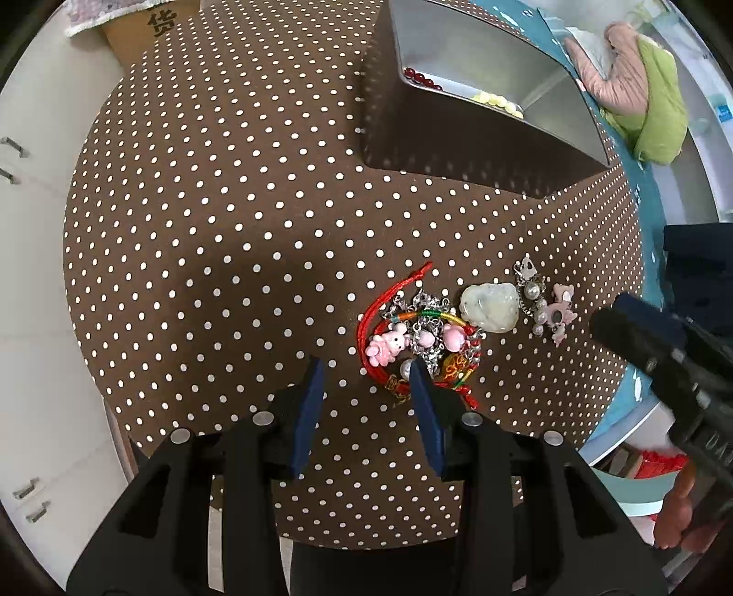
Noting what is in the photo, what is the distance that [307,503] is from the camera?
5.74 inches

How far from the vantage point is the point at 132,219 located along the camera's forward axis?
13.3 centimetres

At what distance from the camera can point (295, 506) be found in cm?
14.4

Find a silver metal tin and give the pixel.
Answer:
(462,133)

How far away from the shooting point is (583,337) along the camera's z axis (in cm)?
20.4

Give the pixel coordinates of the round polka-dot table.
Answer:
(220, 220)

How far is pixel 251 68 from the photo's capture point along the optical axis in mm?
153

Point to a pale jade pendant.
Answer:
[489, 307]
